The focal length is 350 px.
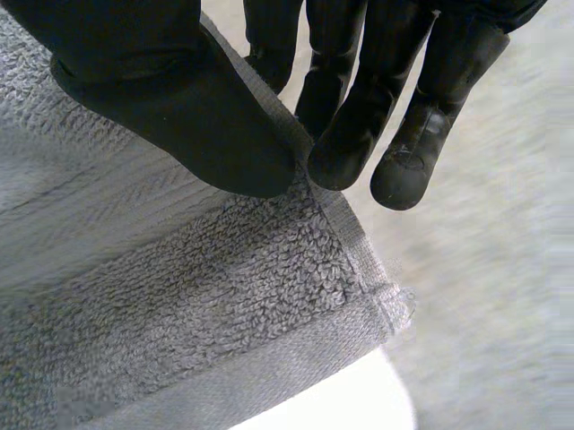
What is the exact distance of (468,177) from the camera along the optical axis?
1.721ft

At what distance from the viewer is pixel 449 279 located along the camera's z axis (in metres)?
0.561

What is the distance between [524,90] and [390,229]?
0.271 meters

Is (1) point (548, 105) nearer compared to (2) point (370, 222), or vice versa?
(1) point (548, 105)

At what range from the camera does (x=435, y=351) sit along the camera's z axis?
1.941 feet

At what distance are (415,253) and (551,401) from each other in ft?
0.954

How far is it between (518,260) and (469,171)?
14.8cm

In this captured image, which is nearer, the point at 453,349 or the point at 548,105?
the point at 548,105

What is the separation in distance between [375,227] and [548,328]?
0.288 meters

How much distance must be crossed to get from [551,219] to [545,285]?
0.098 metres

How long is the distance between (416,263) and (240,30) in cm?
51.6

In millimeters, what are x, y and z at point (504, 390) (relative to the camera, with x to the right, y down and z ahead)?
(349, 282, 554)

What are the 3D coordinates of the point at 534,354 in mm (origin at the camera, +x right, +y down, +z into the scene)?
(377, 214, 527)

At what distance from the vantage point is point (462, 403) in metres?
0.587

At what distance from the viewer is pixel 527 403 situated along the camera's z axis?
543 mm

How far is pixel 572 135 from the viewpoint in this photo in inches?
18.19

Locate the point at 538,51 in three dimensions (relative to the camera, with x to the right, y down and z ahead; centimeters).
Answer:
(33.7, -21.3, 46.3)

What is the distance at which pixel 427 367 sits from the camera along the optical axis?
1.976ft

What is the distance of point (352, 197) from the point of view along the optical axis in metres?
0.608

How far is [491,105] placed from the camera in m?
0.496
